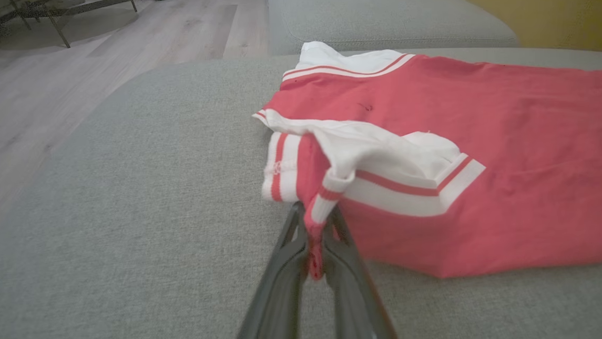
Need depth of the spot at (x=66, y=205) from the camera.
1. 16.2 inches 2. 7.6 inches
2
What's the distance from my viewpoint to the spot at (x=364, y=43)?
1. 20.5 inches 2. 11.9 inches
1
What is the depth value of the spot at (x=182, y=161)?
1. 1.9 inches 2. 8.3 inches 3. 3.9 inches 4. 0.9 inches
2
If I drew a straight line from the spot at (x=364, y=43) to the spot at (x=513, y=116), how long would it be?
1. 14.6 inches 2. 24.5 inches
1
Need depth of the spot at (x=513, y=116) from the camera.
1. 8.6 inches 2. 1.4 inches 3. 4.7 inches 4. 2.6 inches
1
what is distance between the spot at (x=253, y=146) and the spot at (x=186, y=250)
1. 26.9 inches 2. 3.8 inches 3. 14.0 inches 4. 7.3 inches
2
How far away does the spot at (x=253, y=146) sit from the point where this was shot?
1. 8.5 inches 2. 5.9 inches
1
